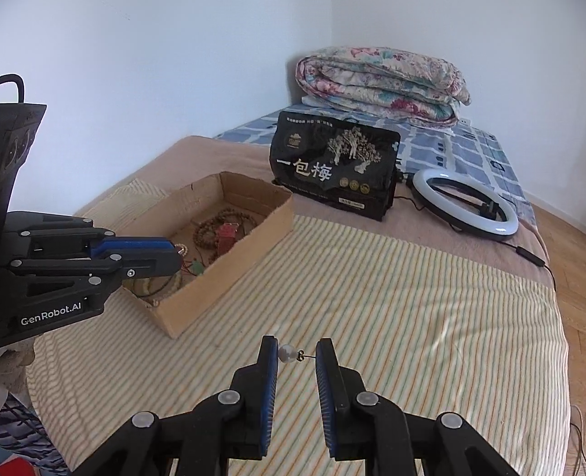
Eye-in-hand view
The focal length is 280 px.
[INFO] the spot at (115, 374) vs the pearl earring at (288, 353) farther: the spot at (115, 374)
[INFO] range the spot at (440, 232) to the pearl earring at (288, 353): 42 centimetres
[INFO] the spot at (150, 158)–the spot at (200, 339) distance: 62 centimetres
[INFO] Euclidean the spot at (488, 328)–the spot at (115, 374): 46 centimetres
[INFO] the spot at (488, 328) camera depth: 28 centimetres
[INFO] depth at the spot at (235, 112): 96 centimetres
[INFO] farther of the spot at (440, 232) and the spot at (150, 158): the spot at (150, 158)
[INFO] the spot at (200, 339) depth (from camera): 29 centimetres
